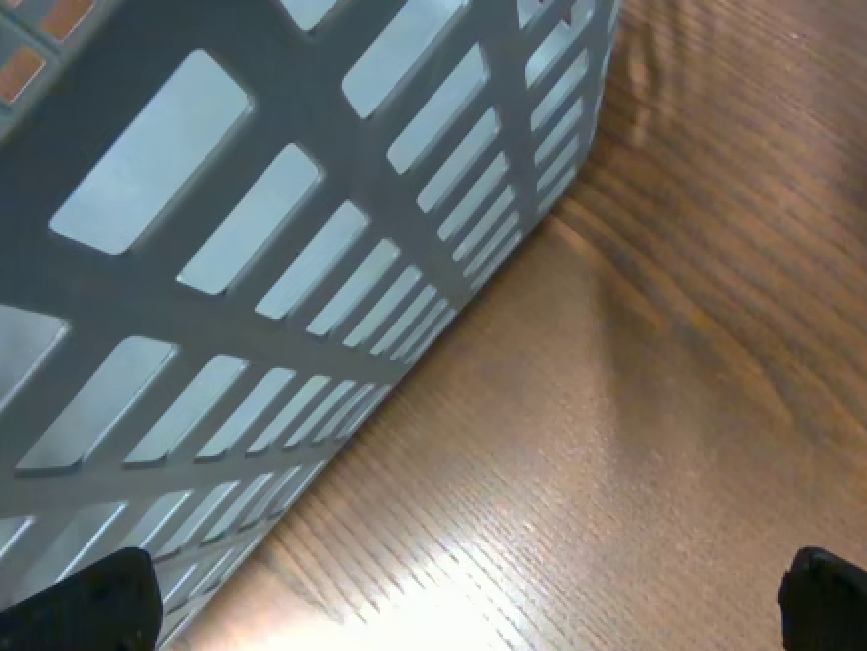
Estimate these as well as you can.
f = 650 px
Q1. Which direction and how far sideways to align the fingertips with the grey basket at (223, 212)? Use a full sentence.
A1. In the left-right direction, the grey basket at (223, 212) is displaced from the claw by 3.1 cm left.

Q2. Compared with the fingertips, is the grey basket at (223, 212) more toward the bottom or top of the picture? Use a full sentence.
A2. The grey basket at (223, 212) is nearer the top of the picture than the fingertips.

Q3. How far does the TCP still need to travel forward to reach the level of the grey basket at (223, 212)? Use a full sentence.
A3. Looking down the gripper's axis, the fingertips are behind the grey basket at (223, 212) by 1.5 cm.

